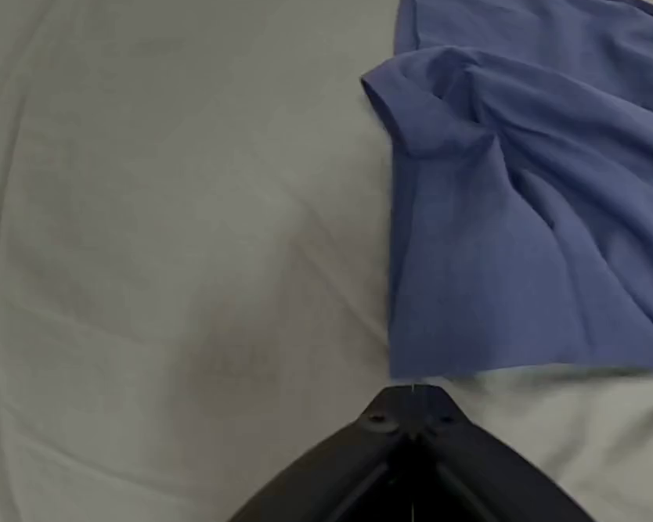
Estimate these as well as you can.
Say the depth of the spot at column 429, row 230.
I'd estimate 176 millimetres.
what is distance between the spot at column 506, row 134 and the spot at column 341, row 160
About 79 millimetres apart.
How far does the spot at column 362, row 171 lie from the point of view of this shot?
It's about 197 millimetres away.
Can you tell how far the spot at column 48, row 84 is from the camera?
About 224 millimetres.
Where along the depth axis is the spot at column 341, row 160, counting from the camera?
It's roughly 200 millimetres from the lens.
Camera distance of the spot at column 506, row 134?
I'd say 189 millimetres.
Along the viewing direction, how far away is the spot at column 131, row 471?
Roughly 141 millimetres.
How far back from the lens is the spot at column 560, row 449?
It's about 142 millimetres away.
